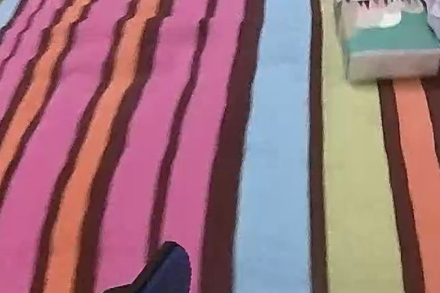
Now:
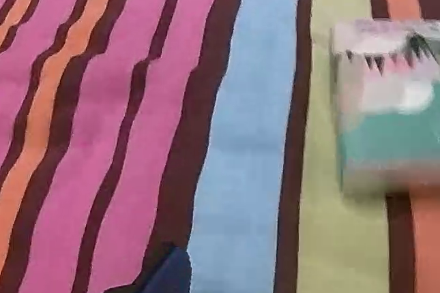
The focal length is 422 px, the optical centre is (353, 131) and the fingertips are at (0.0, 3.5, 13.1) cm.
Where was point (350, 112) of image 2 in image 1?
[350, 29]
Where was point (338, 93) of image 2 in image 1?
[342, 22]
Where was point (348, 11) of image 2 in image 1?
out of view
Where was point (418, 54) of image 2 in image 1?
out of view
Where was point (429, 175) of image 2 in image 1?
[402, 65]
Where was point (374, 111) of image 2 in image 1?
[365, 27]
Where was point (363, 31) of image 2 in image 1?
out of view
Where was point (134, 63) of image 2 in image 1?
[197, 20]
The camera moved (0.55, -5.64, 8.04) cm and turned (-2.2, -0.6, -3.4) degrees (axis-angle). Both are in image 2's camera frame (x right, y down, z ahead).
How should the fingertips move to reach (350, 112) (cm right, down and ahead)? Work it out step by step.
In image 1: (350, 29)
Lens distortion: small
Corrected for the turn = (350, 29) rotated by (2.2, 0.6, 3.4) degrees = (361, 12)
Parallax in y = 12 - 112 = -100 px
Pixels from centre = 12 - 131 = -119 px
Depth = (focal length · move down - pixels from centre · move ahead) / parallax = (422 · (-5.64) - (-119) · 8.04) / (-100) = (-2380.08 - (-956.76)) / (-100) = -1423.32 / (-100) = 14.2 cm
Right of the camera = (x - centre x) · depth / focal length = (350 - 353) · 14.2 / 422 = -0.1 cm
Down from the camera = (y - centre y) · depth / focal length = (112 - 131) · 14.2 / 422 = -0.6 cm
From the fingertips = (right, down, depth) - fingertips = (-0.1, -0.6, 14.2) - (0.0, 3.5, 13.1) = (-0.1, -4.1, 1.1) cm
Between the fingers? no
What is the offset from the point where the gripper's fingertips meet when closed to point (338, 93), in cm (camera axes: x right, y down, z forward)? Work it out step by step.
In image 1: (342, 22)
Lens distortion: small
Corrected for the turn = (342, 22) rotated by (2.2, 0.6, 3.4) degrees = (353, 4)
Parallax in y = 4 - 93 = -89 px
Pixels from centre = 4 - 131 = -127 px
Depth = (focal length · move down - pixels from centre · move ahead) / parallax = (422 · (-5.64) - (-127) · 8.04) / (-89) = (-2380.08 - (-1021.08)) / (-89) = -1359 / (-89) = 15.3 cm
Right of the camera = (x - centre x) · depth / focal length = (338 - 353) · 15.3 / 422 = -0.5 cm
Down from the camera = (y - centre y) · depth / focal length = (93 - 131) · 15.3 / 422 = -1.4 cm
From the fingertips = (right, down, depth) - fingertips = (-0.5, -1.4, 15.3) - (0.0, 3.5, 13.1) = (-0.5, -4.9, 2.2) cm
Between the fingers? no
